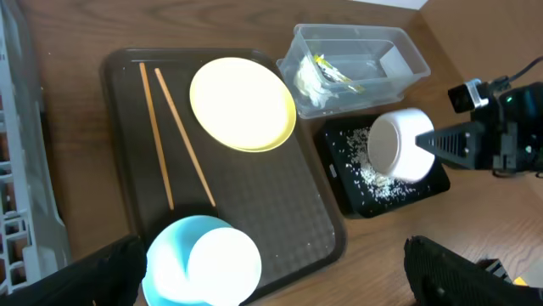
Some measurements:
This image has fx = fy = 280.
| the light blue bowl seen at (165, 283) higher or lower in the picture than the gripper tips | Lower. |
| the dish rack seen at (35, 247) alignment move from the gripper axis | Left by 190mm / down by 92mm. |
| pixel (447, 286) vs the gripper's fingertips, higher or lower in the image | Lower. |
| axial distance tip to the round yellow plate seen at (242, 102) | 398mm. |
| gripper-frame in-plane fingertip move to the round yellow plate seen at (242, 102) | Left by 55mm / down by 59mm. |
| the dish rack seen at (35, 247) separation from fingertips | 230mm. |
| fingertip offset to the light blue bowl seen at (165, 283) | Left by 128mm / down by 209mm / forward by 153mm. |
